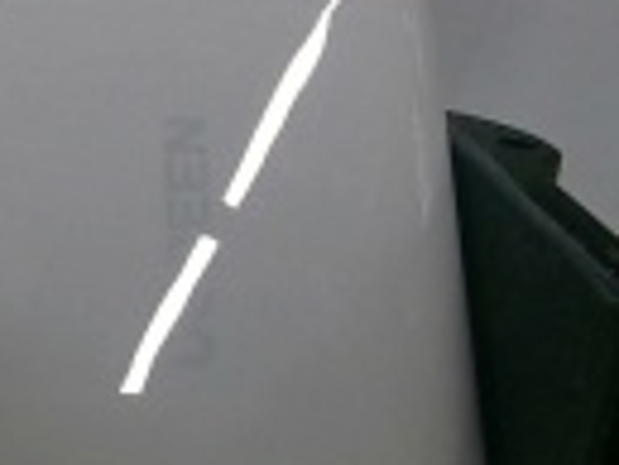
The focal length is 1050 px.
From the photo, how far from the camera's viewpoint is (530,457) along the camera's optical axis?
0.295ft

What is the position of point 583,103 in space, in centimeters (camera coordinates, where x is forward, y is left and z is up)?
(29.0, -6.8, 3.4)

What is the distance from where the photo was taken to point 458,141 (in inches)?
4.10

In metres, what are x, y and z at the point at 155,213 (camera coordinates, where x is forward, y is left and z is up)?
(0.094, 0.014, 0.002)

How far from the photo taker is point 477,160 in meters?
0.10

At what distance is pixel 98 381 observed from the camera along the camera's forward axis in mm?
90

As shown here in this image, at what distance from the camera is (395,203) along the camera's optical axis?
0.322 ft

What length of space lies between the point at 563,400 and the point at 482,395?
0.042 feet

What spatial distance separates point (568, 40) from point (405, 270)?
0.735 ft

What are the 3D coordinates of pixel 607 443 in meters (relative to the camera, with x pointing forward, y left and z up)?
(0.081, -0.020, -0.015)

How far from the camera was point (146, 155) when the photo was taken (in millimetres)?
96

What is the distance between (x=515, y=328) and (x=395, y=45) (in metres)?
0.03

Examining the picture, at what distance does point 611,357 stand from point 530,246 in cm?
1.4

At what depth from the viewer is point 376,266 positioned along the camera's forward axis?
96 mm

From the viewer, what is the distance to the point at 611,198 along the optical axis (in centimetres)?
27.1

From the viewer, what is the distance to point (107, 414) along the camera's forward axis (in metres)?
0.09

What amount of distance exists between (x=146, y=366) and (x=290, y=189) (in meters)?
0.02

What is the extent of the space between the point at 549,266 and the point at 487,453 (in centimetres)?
2.0
